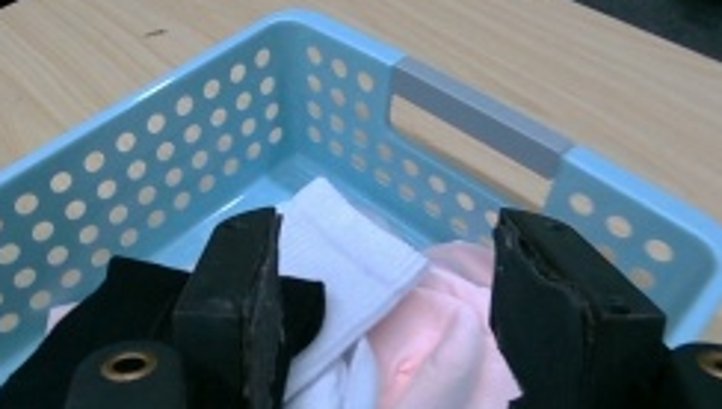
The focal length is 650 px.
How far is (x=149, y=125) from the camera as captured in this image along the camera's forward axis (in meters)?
0.261

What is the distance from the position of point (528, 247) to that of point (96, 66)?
0.380m

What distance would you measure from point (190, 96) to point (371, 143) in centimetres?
8.4

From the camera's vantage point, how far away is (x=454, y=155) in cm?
35.1

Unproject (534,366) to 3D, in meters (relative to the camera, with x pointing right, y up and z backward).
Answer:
(0.023, -0.021, -0.086)

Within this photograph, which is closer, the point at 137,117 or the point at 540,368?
the point at 540,368

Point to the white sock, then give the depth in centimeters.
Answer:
[341,259], 26.6 centimeters

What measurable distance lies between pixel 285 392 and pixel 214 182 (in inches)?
4.61

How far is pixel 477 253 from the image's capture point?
0.282 metres

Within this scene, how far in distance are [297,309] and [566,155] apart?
112 mm

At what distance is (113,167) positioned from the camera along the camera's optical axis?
25.7 cm

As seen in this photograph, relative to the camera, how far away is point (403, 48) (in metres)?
0.417

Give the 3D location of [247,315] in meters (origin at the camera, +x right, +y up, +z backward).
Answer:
(-0.013, -0.013, -0.073)

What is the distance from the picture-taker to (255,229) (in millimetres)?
95

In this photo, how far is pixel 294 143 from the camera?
33.8 centimetres

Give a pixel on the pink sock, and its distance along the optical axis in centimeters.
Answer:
[439,354], 25.0 centimeters

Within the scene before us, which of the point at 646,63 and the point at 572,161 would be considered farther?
the point at 646,63

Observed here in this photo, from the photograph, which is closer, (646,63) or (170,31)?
(646,63)

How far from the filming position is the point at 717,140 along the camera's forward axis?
1.179 feet
